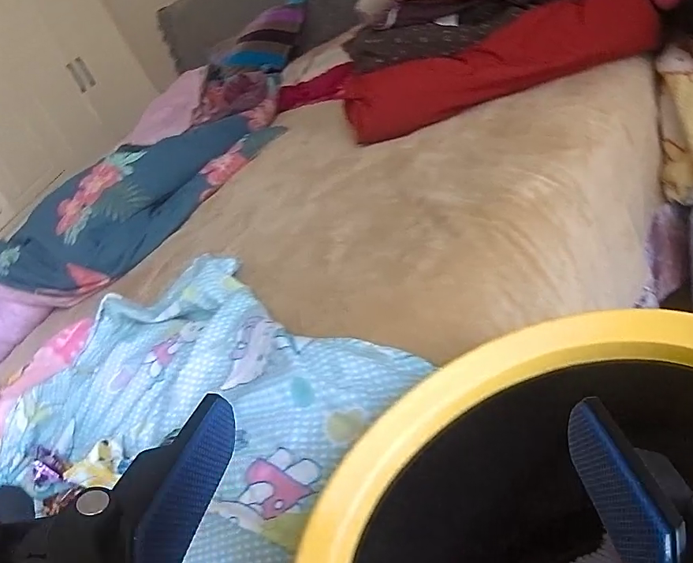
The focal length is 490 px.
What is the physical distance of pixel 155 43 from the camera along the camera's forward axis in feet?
8.36

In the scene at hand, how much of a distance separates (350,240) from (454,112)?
28.2cm

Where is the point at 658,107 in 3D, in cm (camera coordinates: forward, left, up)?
(55.3, -43.9, 25.1)

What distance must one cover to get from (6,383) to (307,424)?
67.1 centimetres

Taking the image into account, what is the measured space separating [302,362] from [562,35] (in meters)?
0.55

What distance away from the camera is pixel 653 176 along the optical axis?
0.56m

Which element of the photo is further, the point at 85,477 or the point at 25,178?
the point at 25,178

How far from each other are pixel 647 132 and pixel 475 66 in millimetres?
263

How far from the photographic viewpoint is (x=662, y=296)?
63.9cm

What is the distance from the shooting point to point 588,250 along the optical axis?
431 millimetres

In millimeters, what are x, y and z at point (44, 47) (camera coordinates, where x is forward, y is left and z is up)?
(2312, 1919, 1412)

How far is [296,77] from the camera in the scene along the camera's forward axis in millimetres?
1408

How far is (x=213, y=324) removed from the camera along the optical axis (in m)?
0.46

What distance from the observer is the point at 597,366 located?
0.772ft

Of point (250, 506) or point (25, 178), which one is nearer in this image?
point (250, 506)

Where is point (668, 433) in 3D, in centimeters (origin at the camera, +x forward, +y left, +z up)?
(21.7, -17.7, -8.7)

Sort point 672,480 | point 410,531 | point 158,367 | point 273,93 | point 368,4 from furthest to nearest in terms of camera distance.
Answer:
1. point 273,93
2. point 368,4
3. point 158,367
4. point 410,531
5. point 672,480

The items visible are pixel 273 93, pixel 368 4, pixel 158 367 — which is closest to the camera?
pixel 158 367

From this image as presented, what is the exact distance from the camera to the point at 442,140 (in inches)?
24.08

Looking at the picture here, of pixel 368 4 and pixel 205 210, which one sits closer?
pixel 368 4

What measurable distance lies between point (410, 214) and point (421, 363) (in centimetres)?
20.7

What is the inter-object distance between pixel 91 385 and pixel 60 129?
105.26 inches

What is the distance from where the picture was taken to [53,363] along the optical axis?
66.1 centimetres
